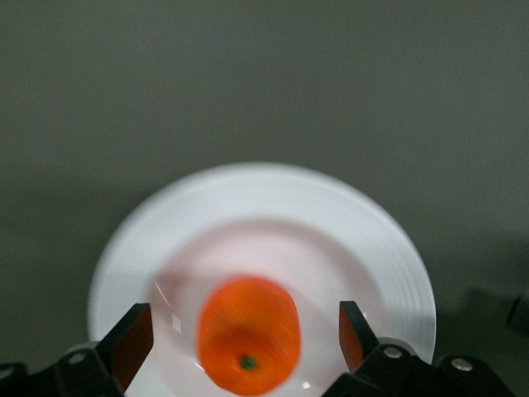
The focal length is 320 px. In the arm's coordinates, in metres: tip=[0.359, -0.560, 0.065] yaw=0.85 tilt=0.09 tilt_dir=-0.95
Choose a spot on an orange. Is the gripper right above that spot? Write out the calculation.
Orange: at (249, 339)
Going straight down, the gripper lands at: (251, 291)
Gap right in the picture ≈ -0.001 m
Gap up in the picture ≈ -0.021 m
Picture right, in the arm's axes = (cos(yaw), sin(yaw)) = (cos(0.85), sin(0.85)) = (0.660, 0.751)
Picture up, in the arm's axes = (-sin(yaw), cos(yaw)) = (-0.751, 0.660)
Move = gap right × picture right + gap up × picture up = -0.001 × (0.660, 0.751) + (-0.021) × (-0.751, 0.660) = (0.015, -0.015) m
Goal = tip + move = (0.359, -0.560) + (0.015, -0.015) = (0.374, -0.575) m
Distance to move = √(0.015² + (-0.015)²) = 0.021 m
Lined up (within 0.02 m)? 0.021 ≥ 0.02, so no
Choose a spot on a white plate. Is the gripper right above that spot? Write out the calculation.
White plate: at (287, 223)
Going straight down, the gripper lands at: (251, 291)
Gap right in the picture ≈ 0.022 m
Gap up in the picture ≈ 0.040 m
Picture right, in the arm's axes = (cos(yaw), sin(yaw)) = (cos(0.85), sin(0.85)) = (0.660, 0.751)
Picture up, in the arm's axes = (-sin(yaw), cos(yaw)) = (-0.751, 0.660)
Move = gap right × picture right + gap up × picture up = 0.022 × (0.660, 0.751) + 0.040 × (-0.751, 0.660) = (-0.016, 0.043) m
Goal = tip + move = (0.359, -0.560) + (-0.016, 0.043) = (0.343, -0.517) m
Distance to move = √((-0.016)² + 0.043²) = 0.046 m
Lined up (within 0.02 m)? 0.046 ≥ 0.02, so no
